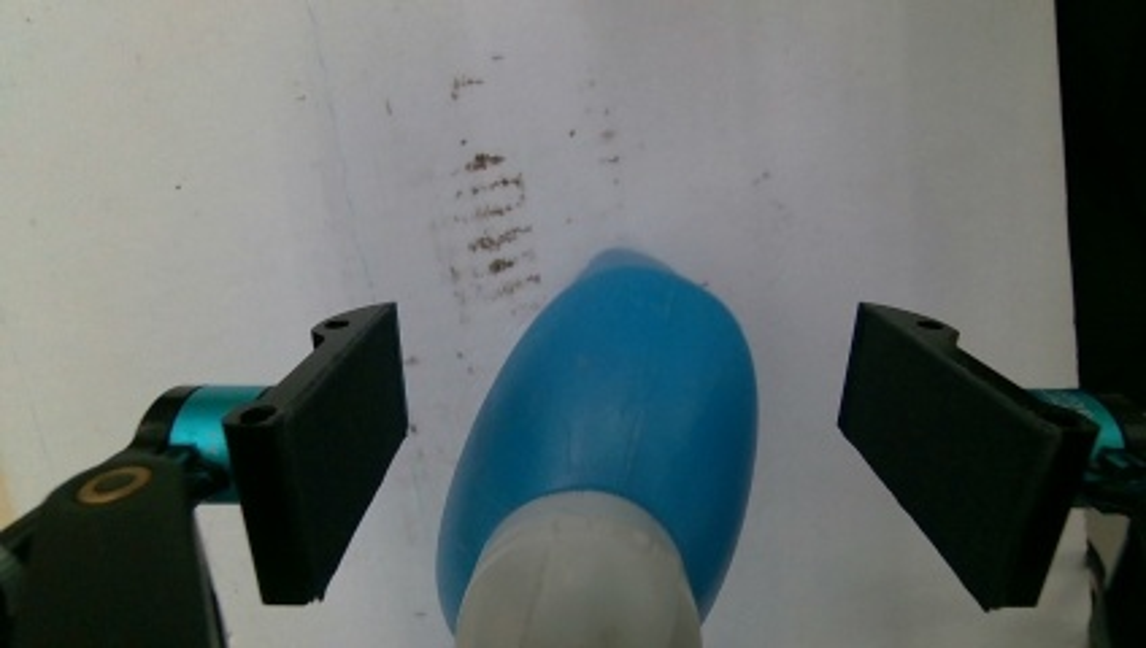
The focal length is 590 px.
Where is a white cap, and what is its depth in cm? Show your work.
Location: (579, 584)
Opposite edges: (477, 569), (682, 569)
Span in pixels = 682 − 477 = 205 px
Real span ≈ 2.8 cm
Distance from the camera = focal length × real span / span in pixels = 590 × 2.8 / 205 = 8.1 cm
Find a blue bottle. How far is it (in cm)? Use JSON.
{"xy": [598, 500], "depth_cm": 8.6}
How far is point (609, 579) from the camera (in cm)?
7.5
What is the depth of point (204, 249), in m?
0.266
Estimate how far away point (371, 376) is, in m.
0.095
